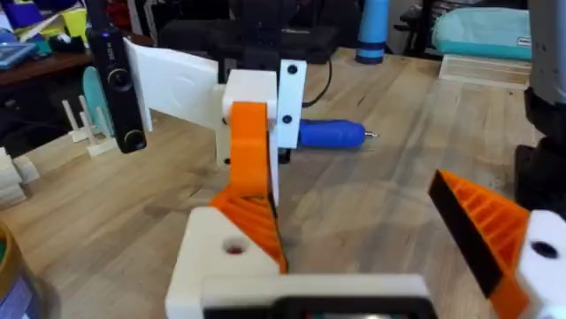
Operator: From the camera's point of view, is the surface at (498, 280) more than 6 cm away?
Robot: yes
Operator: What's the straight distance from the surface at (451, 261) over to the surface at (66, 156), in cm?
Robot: approximately 57 cm
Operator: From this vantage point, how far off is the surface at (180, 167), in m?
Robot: approximately 0.49 m
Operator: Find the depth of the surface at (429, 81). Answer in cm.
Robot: approximately 75 cm
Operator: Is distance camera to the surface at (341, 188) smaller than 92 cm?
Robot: yes
